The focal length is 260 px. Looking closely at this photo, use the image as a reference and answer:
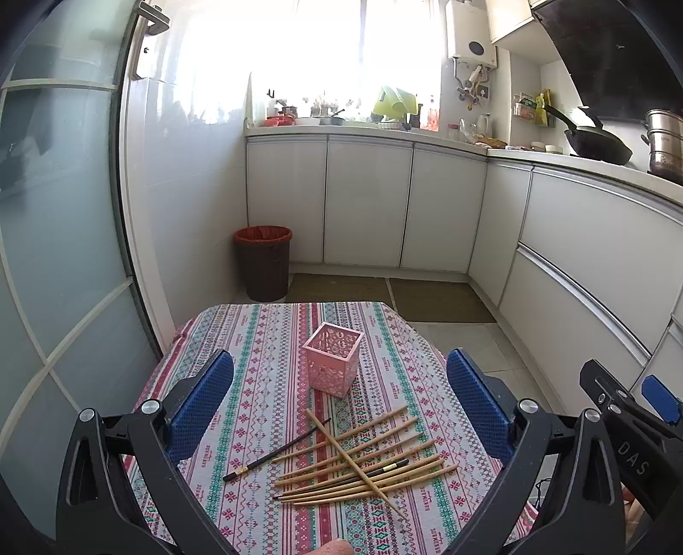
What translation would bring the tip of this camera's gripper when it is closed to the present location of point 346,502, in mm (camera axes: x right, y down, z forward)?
(7, 262, 130)

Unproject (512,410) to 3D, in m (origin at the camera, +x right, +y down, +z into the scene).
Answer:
(0.056, 0.042, 0.065)

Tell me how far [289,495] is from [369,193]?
1.215m

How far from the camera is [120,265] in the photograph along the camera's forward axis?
0.364 metres

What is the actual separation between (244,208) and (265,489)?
1242 mm

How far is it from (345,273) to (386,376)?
0.978 metres

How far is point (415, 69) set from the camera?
1.367 metres

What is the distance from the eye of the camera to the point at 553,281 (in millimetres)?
686

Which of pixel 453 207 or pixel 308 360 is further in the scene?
pixel 453 207

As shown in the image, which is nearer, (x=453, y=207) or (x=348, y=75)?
(x=453, y=207)

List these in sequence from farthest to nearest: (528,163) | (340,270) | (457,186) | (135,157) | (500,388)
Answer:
(340,270) > (457,186) > (528,163) > (135,157) > (500,388)

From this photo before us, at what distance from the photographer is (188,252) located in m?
0.771

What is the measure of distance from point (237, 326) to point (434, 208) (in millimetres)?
1076

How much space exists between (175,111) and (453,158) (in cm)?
119.0

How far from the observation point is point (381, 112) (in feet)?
4.364

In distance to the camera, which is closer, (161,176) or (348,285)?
(161,176)

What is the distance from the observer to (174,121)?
0.544 meters

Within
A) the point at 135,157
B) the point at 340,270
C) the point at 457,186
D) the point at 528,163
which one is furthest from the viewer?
the point at 340,270

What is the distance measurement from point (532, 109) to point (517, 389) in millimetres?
1564

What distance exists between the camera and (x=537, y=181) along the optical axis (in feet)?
2.434

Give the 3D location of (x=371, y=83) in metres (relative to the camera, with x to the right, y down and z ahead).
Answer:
(0.210, -1.388, 1.462)

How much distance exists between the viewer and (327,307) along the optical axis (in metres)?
0.675

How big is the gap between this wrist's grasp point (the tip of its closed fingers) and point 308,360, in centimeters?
31.5

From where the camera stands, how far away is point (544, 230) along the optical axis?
72.9 cm

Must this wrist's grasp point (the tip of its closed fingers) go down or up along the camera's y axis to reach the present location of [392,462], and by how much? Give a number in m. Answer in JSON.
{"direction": "down", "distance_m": 0.234}

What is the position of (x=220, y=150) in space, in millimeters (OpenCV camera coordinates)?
(-482, -519, 882)

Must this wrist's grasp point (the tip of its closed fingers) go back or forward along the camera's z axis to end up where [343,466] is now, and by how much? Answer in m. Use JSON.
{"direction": "forward", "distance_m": 0.181}
